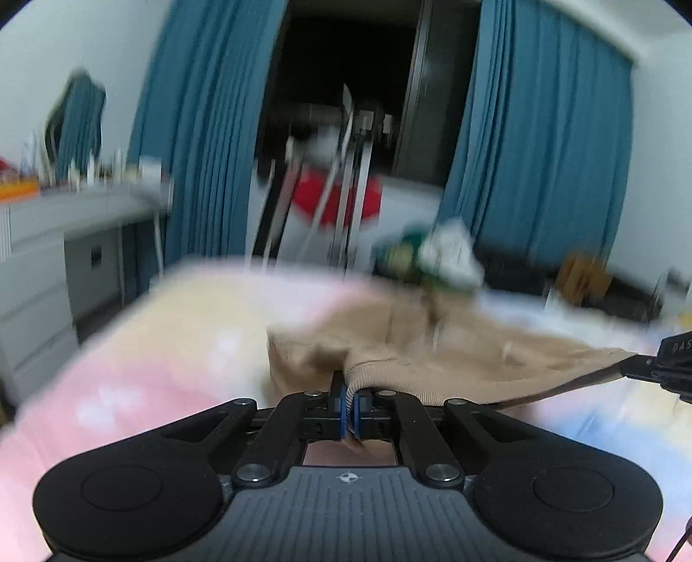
- Tell me the distance between point <618, 283> and point <265, 179>.
A: 0.5 meters B: 1.0 meters C: 4.8 meters D: 2.2 meters
- D
- Along the viewing direction, how far away is point <618, 283>?
A: 1.4 meters B: 8.6 meters C: 2.6 meters D: 4.7 meters
- A
- Based on this photo, what's the distance between point <245, 243> and point <226, 204>?
A: 0.3 meters B: 0.2 meters
- A
- What distance separates point <509, 86> from point <187, 77>?
A: 1.2 meters B: 2.0 meters
- B
